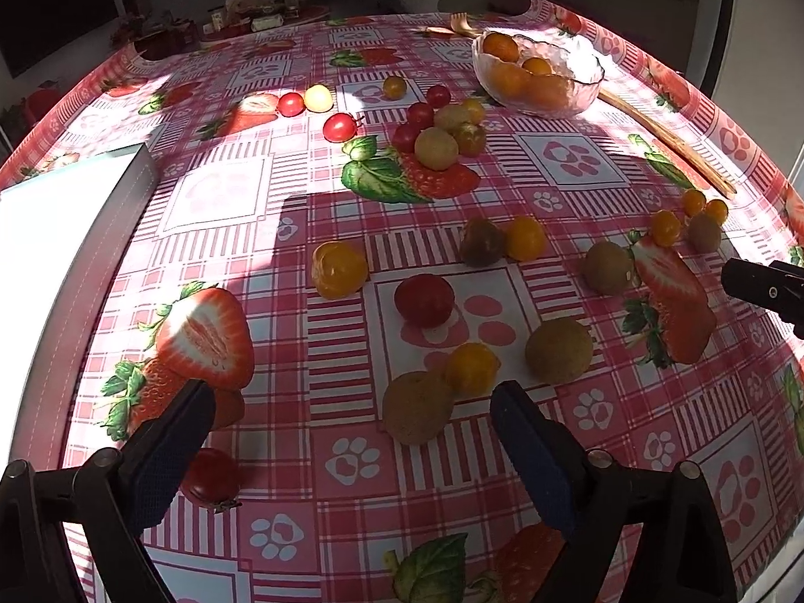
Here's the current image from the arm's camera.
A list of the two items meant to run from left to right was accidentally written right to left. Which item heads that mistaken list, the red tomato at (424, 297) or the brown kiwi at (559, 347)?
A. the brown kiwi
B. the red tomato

A. the brown kiwi

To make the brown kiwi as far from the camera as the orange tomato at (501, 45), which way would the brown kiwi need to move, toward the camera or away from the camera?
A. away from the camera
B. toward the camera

A. away from the camera

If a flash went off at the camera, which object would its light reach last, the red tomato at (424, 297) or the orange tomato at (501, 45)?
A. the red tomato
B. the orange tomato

B. the orange tomato

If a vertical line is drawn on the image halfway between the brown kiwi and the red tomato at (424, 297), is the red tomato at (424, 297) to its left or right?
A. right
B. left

B. left

